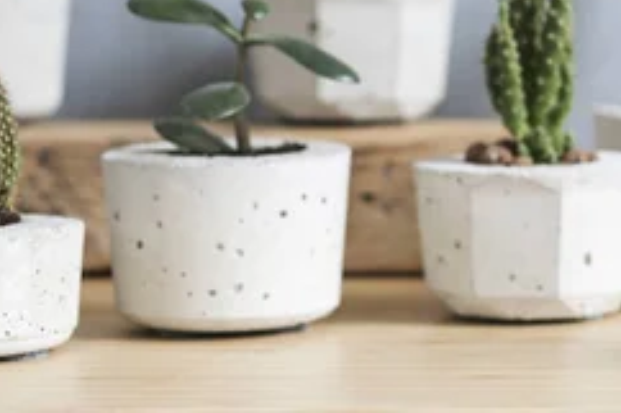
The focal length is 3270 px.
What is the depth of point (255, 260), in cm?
108.1
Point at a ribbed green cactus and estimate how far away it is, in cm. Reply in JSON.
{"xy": [532, 39], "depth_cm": 113.2}
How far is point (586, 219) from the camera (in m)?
1.11
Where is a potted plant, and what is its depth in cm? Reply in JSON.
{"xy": [529, 178], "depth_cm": 110.3}
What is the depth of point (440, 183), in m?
1.11
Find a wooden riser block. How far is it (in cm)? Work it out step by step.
Pixel: (365, 209)
Edges: (21, 173), (499, 137)
Apparent size = √((499 − 21)² + (173 − 137)²) = 479 px
Actual size ≈ 17.5 cm
Depth = focal length × actual size ÷ apparent size = 3270 × 17.5 ÷ 479 = 119.5 cm
